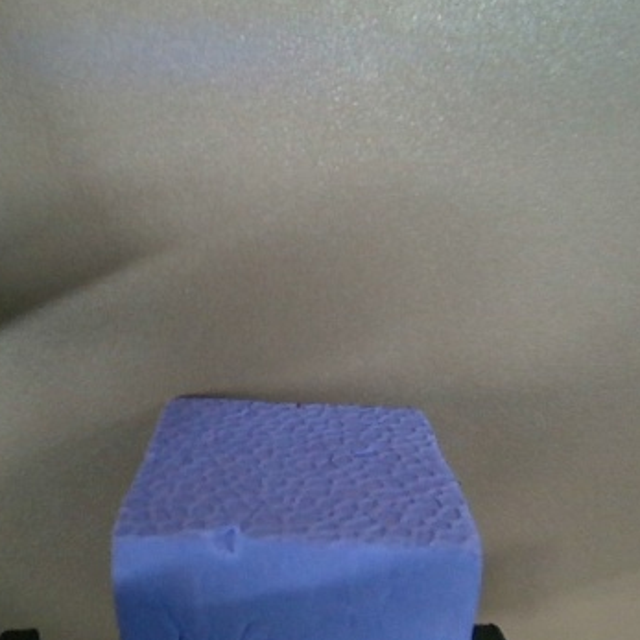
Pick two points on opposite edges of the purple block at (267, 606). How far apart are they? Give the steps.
True size ≈ 5.8 cm
Endpoints: (117, 606), (476, 606)
Size in pixels = 476 - 117 = 359 px
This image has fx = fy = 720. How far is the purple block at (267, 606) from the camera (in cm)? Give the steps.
Distance from the camera = focal length · true size / size in pixels = 720 · 5.8 / 359 = 11.6 cm
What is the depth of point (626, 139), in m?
0.146
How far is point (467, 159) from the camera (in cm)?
14.7
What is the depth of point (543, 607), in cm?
18.2
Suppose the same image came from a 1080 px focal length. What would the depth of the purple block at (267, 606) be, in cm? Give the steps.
Distance from the camera = focal length · true size / size in pixels = 1080 · 5.8 / 359 = 17.4 cm
